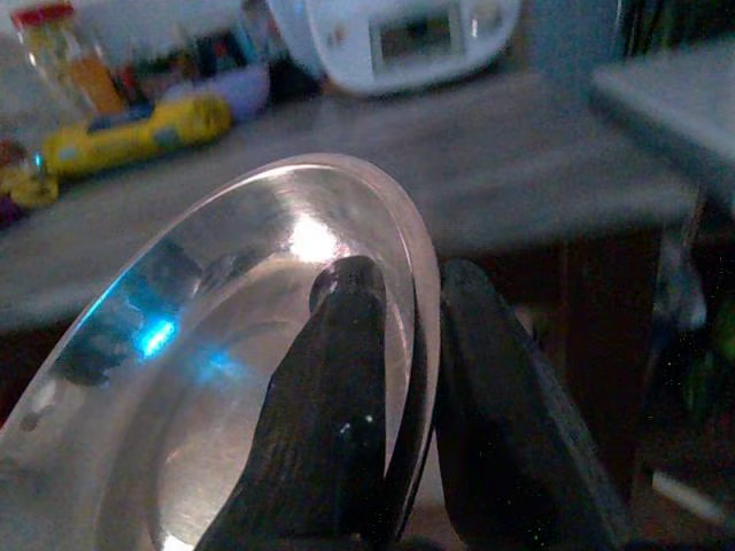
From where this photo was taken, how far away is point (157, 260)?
18.5 cm
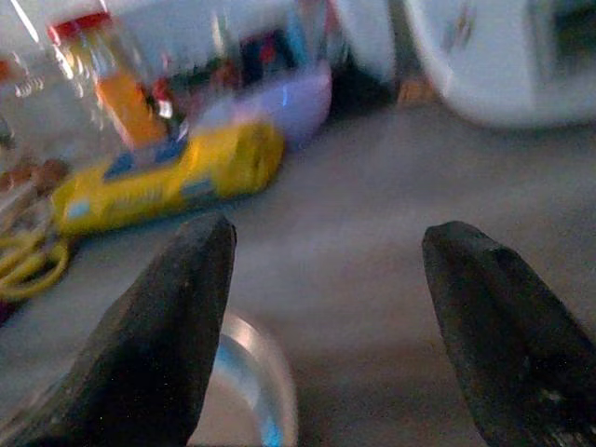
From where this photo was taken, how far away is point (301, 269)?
22.7 cm
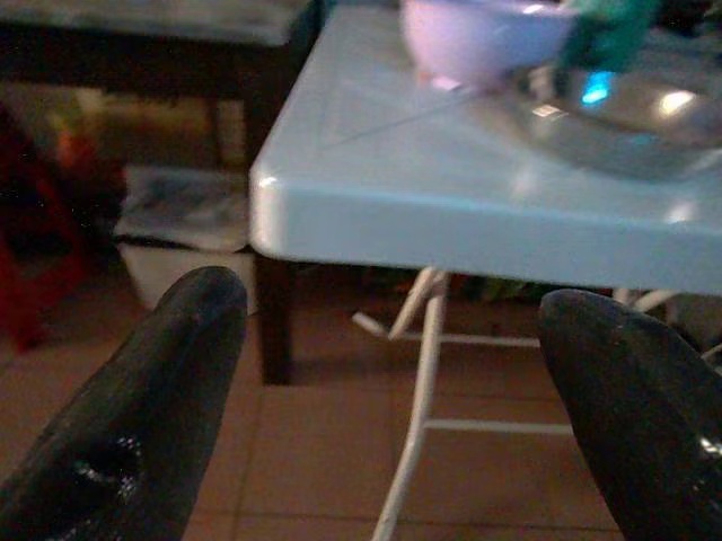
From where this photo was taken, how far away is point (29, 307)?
95.5 cm
